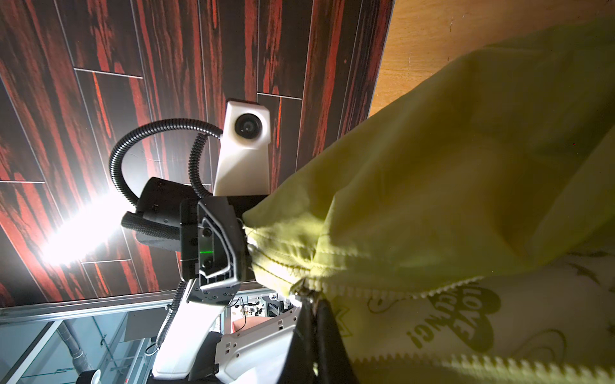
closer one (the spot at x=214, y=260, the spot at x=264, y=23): spot at x=214, y=260
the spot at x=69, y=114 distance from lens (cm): 44
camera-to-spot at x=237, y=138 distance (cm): 18
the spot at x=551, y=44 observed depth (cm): 19
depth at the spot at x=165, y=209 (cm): 22
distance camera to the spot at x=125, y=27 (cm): 40
